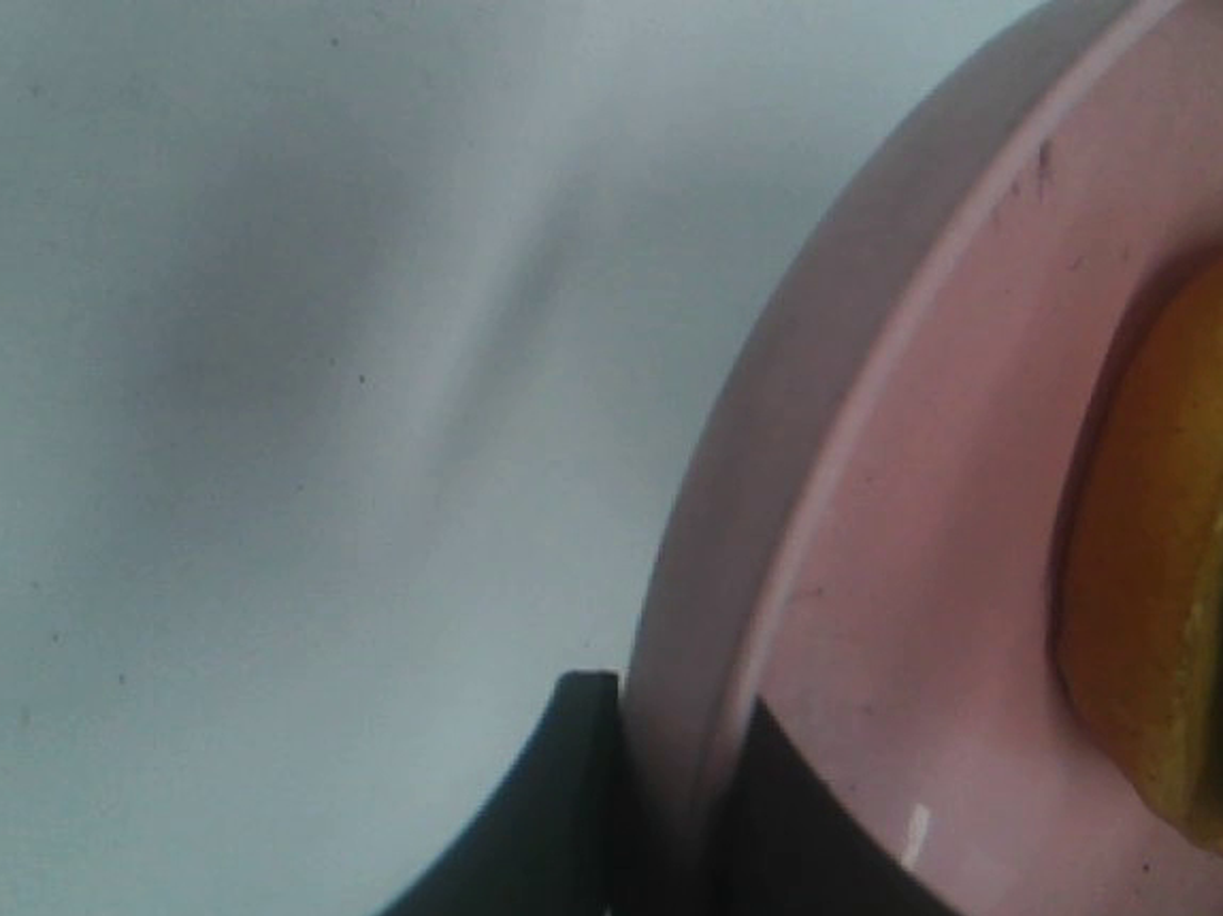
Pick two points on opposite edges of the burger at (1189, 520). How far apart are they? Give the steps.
Real size ≈ 7.7 cm
Edges: (1189, 280), (1189, 838)
Apparent size = 838 - 280 = 558 px
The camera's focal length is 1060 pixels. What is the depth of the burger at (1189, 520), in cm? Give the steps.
Depth = focal length * real size / apparent size = 1060 * 7.7 / 558 = 14.6 cm
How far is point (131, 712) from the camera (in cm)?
20.8
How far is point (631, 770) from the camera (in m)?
0.095
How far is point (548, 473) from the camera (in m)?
0.263
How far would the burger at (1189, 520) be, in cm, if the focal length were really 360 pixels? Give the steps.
Depth = focal length * real size / apparent size = 360 * 7.7 / 558 = 5.0 cm
